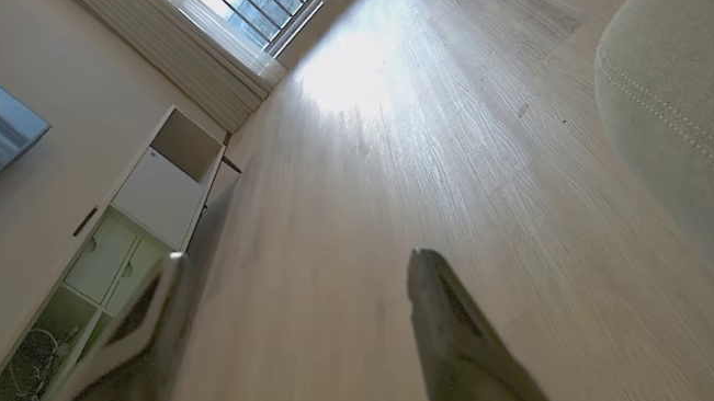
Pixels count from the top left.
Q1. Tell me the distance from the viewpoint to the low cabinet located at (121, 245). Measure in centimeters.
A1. The low cabinet located at (121, 245) sits about 177.4 cm away.

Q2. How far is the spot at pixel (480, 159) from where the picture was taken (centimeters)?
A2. I'd estimate 117.3 cm.

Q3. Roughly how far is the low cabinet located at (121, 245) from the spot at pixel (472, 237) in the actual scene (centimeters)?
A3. Just about 125.4 cm.

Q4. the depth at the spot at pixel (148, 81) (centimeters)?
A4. About 335.6 cm from the camera.

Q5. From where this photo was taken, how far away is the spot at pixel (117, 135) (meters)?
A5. It's 2.764 m away.

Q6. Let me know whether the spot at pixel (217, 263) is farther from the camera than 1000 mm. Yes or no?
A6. Yes

